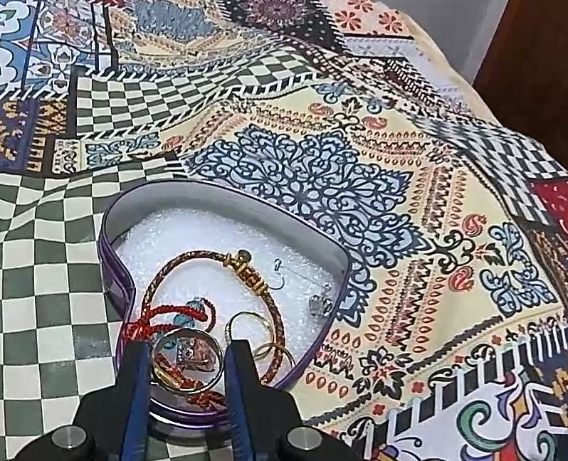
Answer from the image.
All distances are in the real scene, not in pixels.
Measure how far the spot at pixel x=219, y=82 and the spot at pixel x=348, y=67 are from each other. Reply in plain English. Approximately 136 mm.
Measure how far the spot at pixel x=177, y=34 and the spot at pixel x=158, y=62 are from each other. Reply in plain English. Approximately 98 mm.
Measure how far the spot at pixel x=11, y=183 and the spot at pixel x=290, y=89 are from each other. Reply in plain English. Approximately 208 mm.
